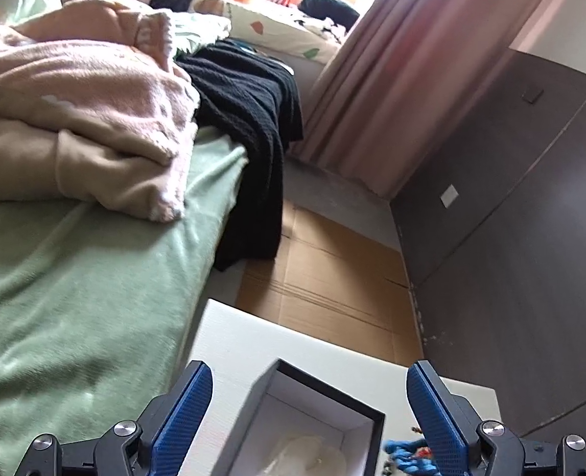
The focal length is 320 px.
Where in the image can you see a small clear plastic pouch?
(305, 469)

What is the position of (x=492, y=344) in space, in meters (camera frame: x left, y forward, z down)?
(-0.579, 0.740, 0.294)

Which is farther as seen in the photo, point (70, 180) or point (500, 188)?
point (500, 188)

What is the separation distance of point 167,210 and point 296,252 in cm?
79.4

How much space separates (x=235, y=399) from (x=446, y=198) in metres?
1.29

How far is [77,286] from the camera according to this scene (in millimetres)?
234

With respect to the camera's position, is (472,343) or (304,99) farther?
(304,99)

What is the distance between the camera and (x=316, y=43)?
4.241 ft

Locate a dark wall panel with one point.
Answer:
(560, 233)

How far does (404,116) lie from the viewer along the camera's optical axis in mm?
1365

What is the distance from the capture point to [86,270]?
250 millimetres

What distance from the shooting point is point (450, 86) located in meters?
1.22

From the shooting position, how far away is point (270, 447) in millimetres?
211

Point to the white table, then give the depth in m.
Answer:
(255,348), 0.276 m

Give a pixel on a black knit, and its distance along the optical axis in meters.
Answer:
(255, 119), 0.579 meters

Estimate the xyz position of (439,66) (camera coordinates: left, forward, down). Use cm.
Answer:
(-64.7, 117.9, -81.6)

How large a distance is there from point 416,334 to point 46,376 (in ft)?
3.73

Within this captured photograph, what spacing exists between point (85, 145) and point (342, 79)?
125.4cm

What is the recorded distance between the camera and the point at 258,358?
0.27m

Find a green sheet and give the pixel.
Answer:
[23,309]

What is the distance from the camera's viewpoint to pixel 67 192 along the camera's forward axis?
0.26 m
